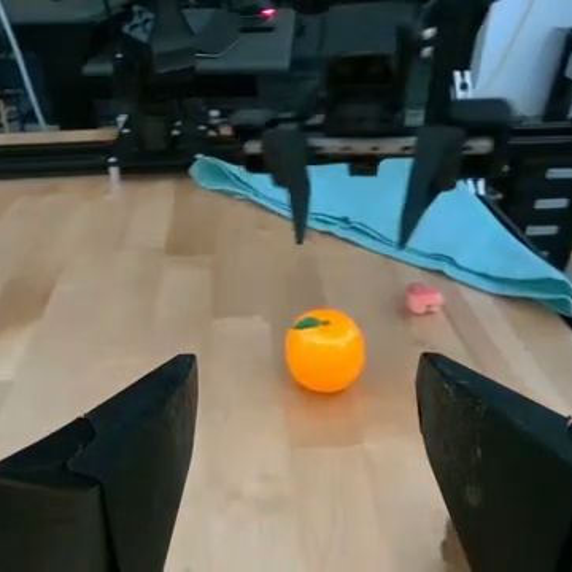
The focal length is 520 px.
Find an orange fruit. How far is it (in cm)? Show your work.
Position in the image: (324, 342)
Edge pixels: (325, 309), (325, 391)
Apparent span = 391 - 309 = 82 px
Actual span ≈ 5.4 cm
Depth = focal length × actual span / apparent span = 520 × 5.4 / 82 = 34.2 cm
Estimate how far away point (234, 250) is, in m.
0.503
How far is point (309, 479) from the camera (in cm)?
29.6
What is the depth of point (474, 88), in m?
0.629
